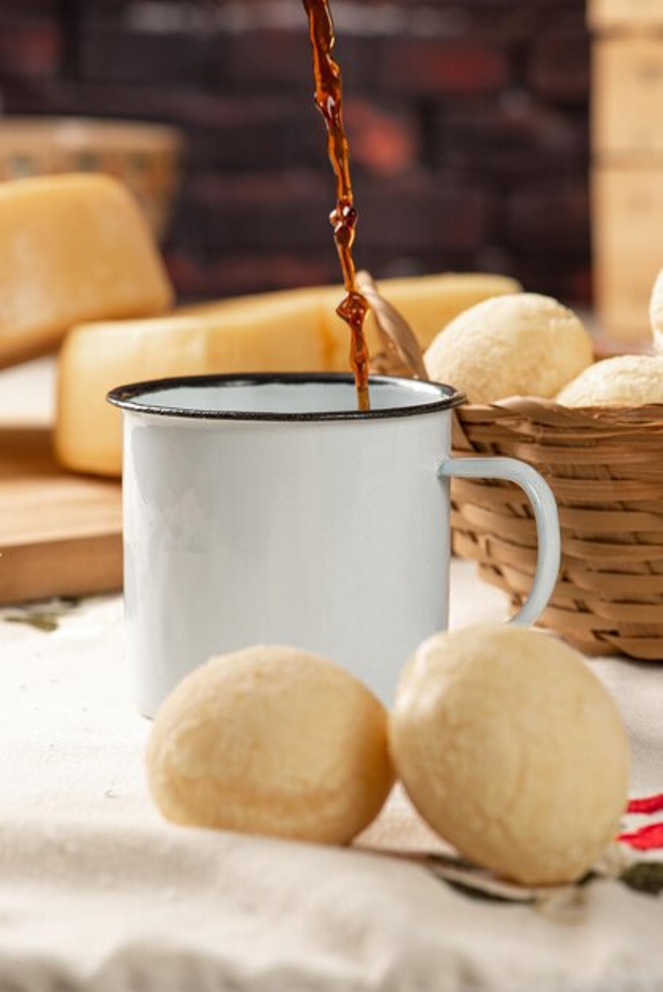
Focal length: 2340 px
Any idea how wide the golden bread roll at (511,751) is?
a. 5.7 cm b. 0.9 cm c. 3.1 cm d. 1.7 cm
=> a.
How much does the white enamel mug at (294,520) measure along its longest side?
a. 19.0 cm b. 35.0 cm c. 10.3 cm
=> c.
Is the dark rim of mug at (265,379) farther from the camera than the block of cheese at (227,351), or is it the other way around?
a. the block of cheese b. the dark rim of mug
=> a.
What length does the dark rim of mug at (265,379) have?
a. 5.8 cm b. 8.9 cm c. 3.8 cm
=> b.
